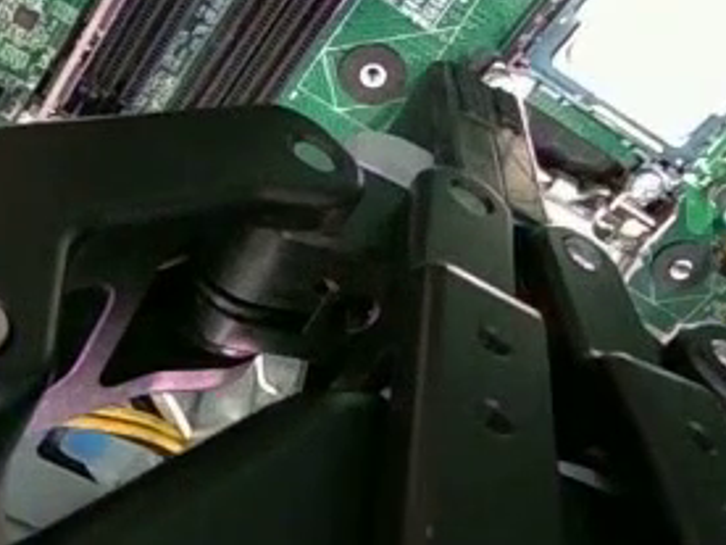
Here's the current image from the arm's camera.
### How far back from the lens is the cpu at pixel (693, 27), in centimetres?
17

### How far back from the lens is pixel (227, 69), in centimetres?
18

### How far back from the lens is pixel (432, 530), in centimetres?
7

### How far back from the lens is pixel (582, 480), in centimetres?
10

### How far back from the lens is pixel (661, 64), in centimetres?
18

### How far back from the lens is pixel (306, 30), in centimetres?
18

